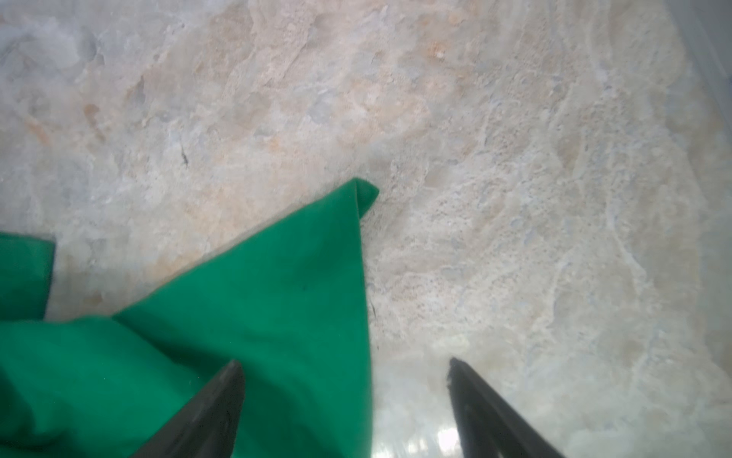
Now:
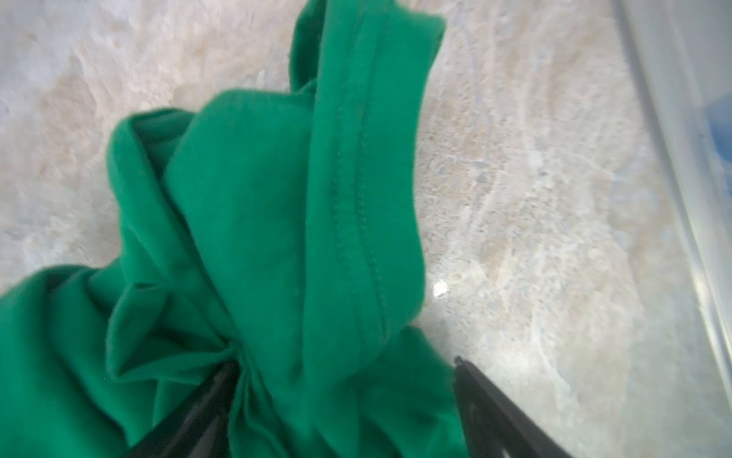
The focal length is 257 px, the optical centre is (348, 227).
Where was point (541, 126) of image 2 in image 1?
[605, 51]
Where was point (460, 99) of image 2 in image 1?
[539, 31]
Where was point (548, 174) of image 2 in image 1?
[612, 87]
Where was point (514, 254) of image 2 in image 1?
[587, 150]
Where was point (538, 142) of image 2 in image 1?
[603, 63]
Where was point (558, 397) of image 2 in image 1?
[635, 282]
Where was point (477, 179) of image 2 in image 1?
[554, 89]
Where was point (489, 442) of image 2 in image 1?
on the gripper
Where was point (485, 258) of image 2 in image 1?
[562, 152]
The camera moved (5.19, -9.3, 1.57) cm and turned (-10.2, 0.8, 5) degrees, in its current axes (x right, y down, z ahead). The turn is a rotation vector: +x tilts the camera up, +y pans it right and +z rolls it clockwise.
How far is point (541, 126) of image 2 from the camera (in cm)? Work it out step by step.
Match in image 1: (605, 51)
Lens distortion: small, but non-square pixels can throw off triangulation
Estimated depth ~ 11.8 cm
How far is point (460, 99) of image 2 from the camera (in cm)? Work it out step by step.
Match in image 1: (539, 31)
Lens distortion: small, but non-square pixels can throw off triangulation
Estimated depth ~ 12.0 cm
